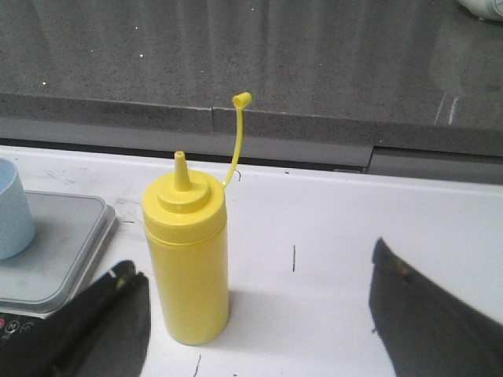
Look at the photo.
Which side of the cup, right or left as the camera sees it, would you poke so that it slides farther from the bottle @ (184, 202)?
Right.

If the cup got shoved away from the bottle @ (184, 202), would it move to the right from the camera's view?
No.

